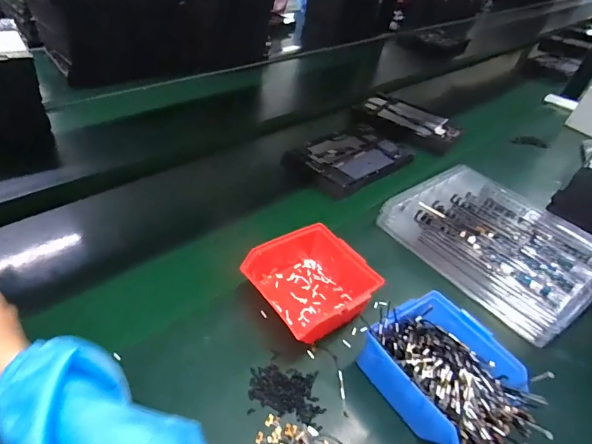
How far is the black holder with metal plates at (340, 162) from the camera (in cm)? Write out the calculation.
Opposite edges: (283, 161), (413, 155)
Physical span ≈ 26.2 cm
Span in pixels = √((413 - 283)² + (161 - 155)²) = 130 px
Focal length ≈ 390 px
Depth = focal length × physical span / span in pixels = 390 × 26.2 / 130 = 78.6 cm
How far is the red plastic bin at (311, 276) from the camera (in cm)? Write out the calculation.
Opposite edges: (278, 237), (348, 322)
Physical span ≈ 14.3 cm
Span in pixels = √((348 - 278)² + (322 - 237)²) = 110 px
Depth = focal length × physical span / span in pixels = 390 × 14.3 / 110 = 50.7 cm
